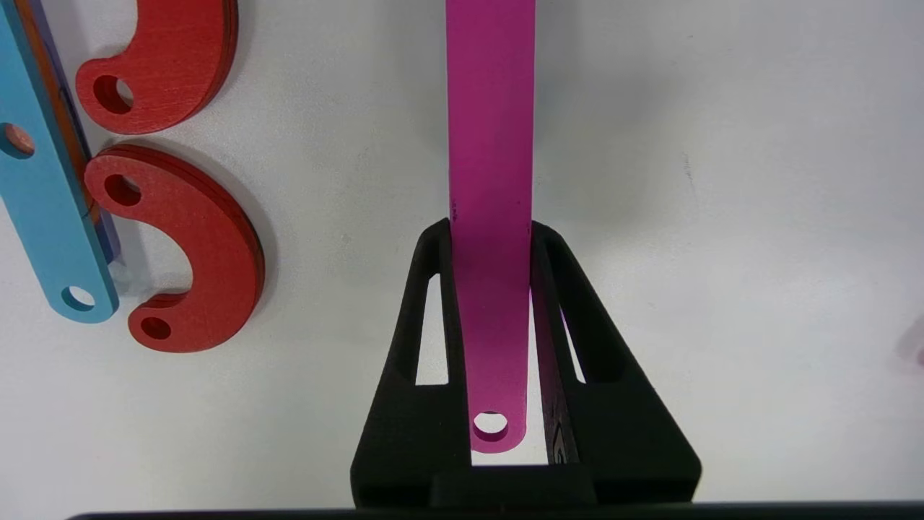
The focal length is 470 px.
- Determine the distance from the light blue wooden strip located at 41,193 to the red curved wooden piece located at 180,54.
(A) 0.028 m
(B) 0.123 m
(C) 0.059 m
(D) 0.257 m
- C
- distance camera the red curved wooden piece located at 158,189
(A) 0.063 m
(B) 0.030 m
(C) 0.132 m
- C
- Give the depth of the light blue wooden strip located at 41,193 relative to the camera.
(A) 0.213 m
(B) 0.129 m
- B
